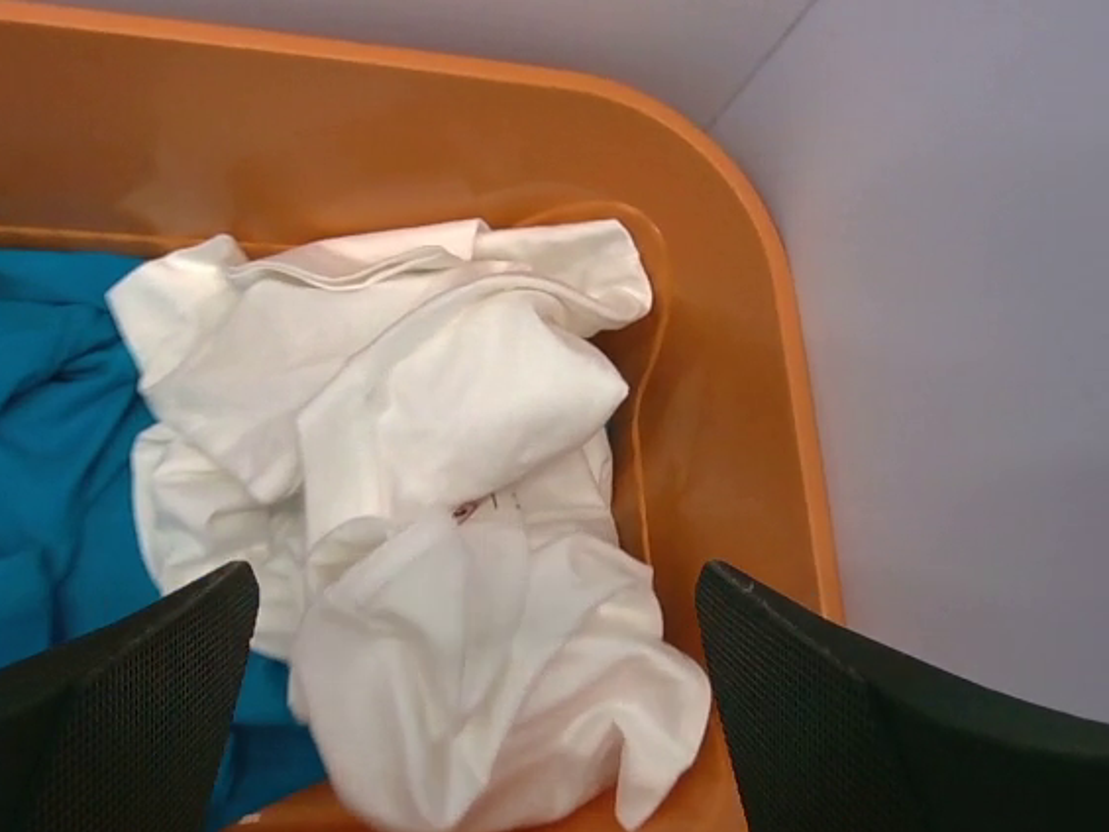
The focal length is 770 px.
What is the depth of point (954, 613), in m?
0.208
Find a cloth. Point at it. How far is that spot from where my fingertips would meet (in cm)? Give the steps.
Where the fingertips would meet: pixel (474, 579), depth ≈ 14.9 cm
Cloth: pixel (383, 407), depth ≈ 25.7 cm
Forward = object depth - fingertip depth = 25.7 - 14.9 = 10.8 cm
Right of the fingertips ≈ -3.1 cm
Down from the fingertips ≈ -4.3 cm
Straight-line distance = sqrt(forward^2 + right^2 + down^2) = sqrt(10.8^2 + (-3.1)^2 + (-4.3)^2) = 12.0 cm
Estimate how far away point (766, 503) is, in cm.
26.5
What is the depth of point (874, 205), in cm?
23.1
